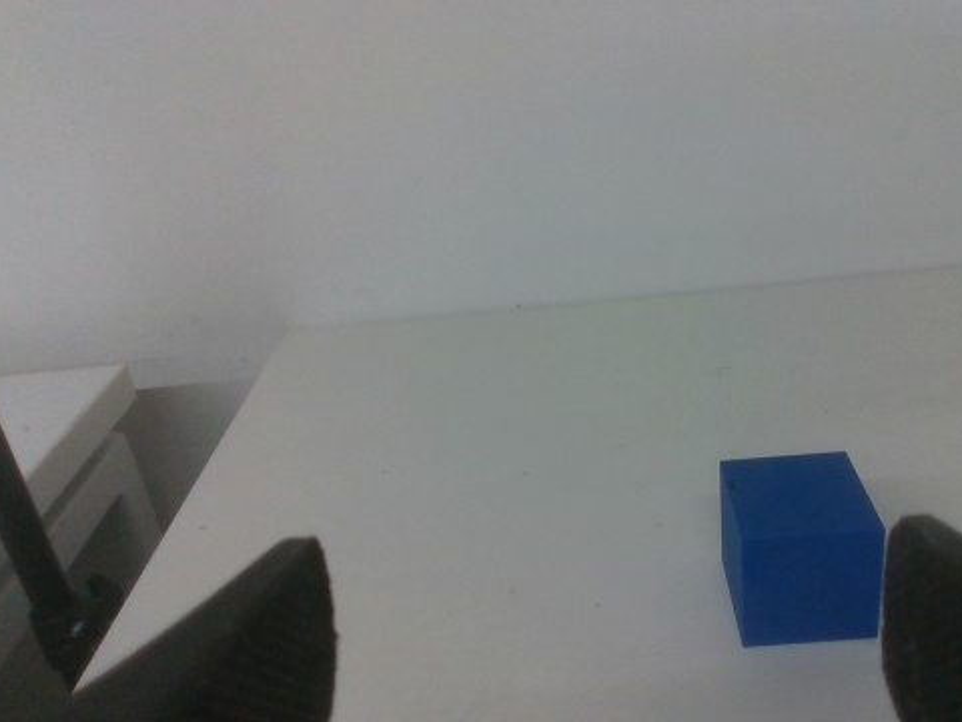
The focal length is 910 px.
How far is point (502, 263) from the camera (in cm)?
63.9
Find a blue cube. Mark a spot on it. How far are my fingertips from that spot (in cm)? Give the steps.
Where the fingertips would meet: at (616, 598), depth ≈ 11.9 cm
Blue cube: at (802, 532), depth ≈ 32.6 cm
Ahead = object depth − fingertip depth = 32.6 − 11.9 = 20.7 cm
Right of the fingertips ≈ 7.4 cm
Down from the fingertips ≈ 3.0 cm
Distance = √(ahead² + right² + down²) = √(20.7² + 7.4² + 3.0²) = 22.2 cm
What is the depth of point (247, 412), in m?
0.566
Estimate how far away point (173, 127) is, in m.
0.591
